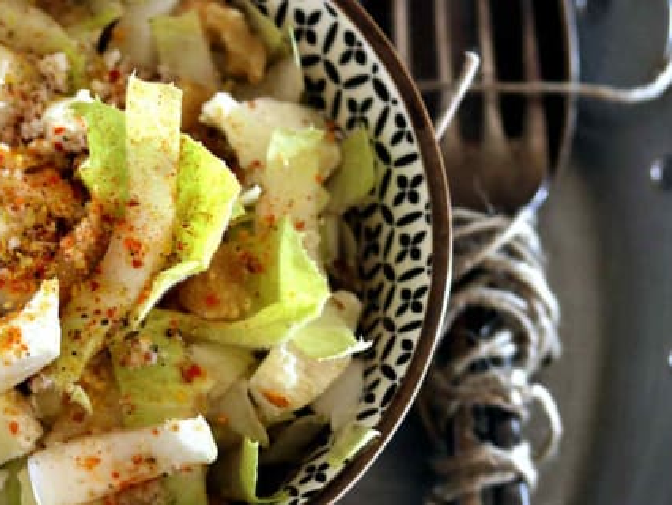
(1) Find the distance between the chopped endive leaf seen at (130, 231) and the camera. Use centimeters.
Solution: 25.3 centimeters.
